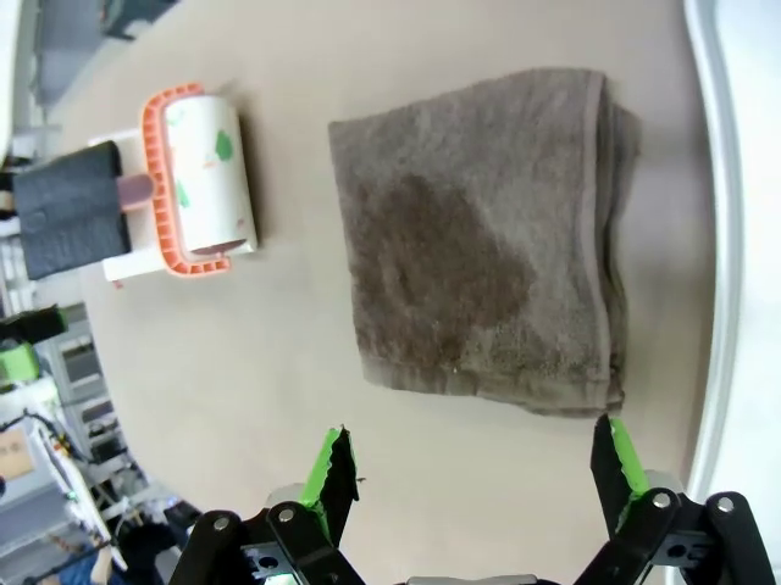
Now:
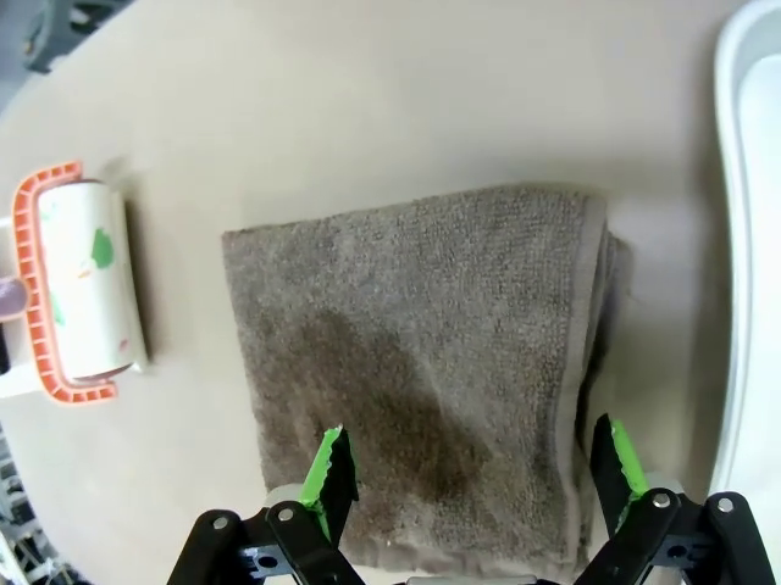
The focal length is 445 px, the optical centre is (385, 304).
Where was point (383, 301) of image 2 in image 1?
[453, 162]
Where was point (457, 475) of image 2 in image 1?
[510, 304]
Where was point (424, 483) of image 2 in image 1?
[484, 314]
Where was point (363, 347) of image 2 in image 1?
[438, 203]
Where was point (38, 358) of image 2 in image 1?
[161, 238]
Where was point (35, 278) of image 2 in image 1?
[162, 173]
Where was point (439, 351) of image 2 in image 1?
[495, 197]
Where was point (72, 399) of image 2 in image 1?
[190, 271]
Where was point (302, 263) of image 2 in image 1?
[391, 139]
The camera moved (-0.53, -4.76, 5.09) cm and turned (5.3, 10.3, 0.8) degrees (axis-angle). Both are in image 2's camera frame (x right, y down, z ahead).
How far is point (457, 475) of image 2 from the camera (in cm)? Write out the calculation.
Same point in image 1: (510, 304)
Lens distortion: too large to triangulate
Depth by eye: about 15.8 cm
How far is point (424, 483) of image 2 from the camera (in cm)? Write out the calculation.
Same point in image 1: (484, 314)
Lens distortion: too large to triangulate
Depth by eye: about 16.5 cm
